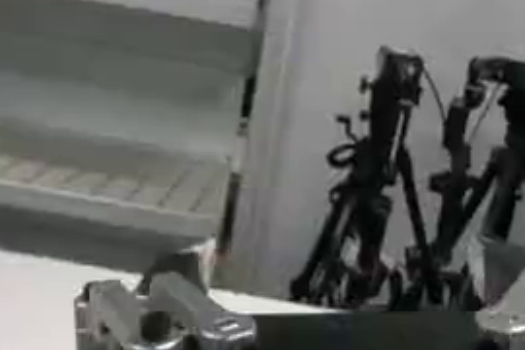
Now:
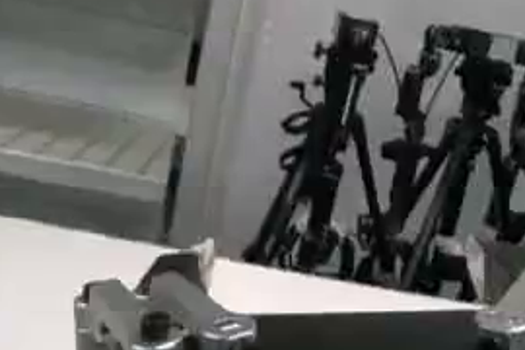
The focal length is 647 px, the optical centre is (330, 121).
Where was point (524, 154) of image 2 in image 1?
out of view
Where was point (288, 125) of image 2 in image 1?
[334, 158]
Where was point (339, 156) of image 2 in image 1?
[387, 190]
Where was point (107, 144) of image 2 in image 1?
[161, 183]
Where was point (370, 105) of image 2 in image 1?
[416, 139]
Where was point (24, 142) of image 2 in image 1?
[78, 184]
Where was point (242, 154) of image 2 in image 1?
[286, 188]
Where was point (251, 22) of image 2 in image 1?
[293, 58]
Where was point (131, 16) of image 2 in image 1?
[178, 57]
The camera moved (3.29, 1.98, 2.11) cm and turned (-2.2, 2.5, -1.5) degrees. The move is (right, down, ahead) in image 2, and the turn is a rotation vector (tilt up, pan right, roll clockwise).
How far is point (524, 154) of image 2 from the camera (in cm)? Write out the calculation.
In image 1: out of view, so can't triangulate
Depth ≈ 134.4 cm
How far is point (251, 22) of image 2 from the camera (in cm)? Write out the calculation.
In image 1: (293, 58)
Lens distortion: small
With the camera's turn undone = (293, 58) rotated by (2.2, -2.5, 1.5) degrees = (266, 31)
Parallax in x = 266 - 251 = 15 px
Pixels from centre = 266 - 330 = -64 px
Depth = (focal length × move right - pixels from centre × move ahead) / parallax = (647 × 3.29 - (-64) × 2.11) / 15 = (2128.63 - (-135.04)) / 15 = 2263.67 / 15 = 150.9 cm
